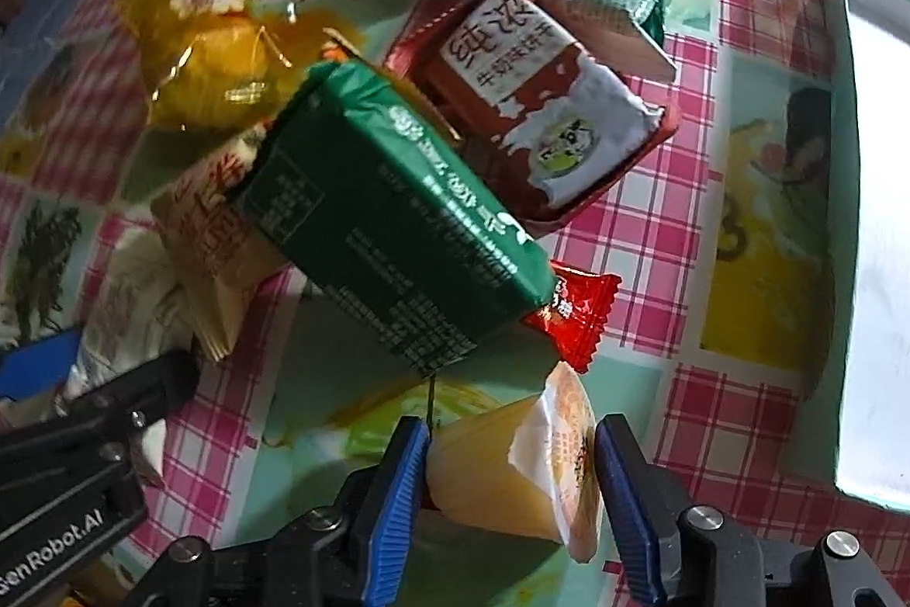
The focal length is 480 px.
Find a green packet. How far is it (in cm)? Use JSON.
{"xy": [355, 189], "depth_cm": 9.4}
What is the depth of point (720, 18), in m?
0.153
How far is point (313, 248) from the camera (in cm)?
10.3
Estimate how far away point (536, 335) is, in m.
0.132
